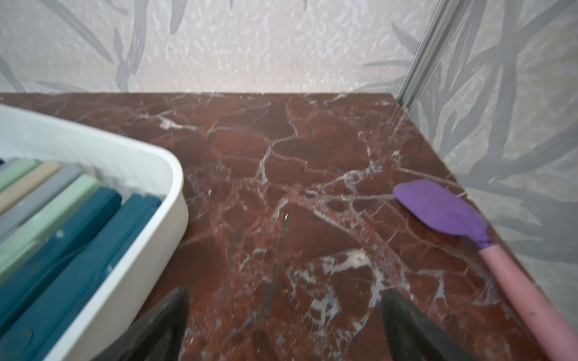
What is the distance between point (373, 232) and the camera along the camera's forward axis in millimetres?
232

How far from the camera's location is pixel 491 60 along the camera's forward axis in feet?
0.963

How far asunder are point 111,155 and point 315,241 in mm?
244

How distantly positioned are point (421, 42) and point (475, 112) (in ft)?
0.564

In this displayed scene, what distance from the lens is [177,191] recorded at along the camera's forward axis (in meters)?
0.171

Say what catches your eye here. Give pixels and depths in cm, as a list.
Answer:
- purple spatula (444, 209): 23.4 cm

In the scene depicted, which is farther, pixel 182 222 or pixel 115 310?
pixel 182 222

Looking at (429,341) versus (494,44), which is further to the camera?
(494,44)

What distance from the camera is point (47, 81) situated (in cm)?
40.8

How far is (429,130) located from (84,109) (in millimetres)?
657

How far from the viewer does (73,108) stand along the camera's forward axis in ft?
1.194

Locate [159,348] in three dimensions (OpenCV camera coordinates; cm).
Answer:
(-4.6, 5.9, 7.6)

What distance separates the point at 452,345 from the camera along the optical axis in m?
0.062

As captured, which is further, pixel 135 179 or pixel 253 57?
pixel 253 57

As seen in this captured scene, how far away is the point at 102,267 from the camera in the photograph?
0.170 m

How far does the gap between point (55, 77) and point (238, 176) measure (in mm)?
453

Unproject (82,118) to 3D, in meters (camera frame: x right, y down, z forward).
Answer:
(-0.342, -0.101, 0.347)

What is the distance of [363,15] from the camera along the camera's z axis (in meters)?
0.361
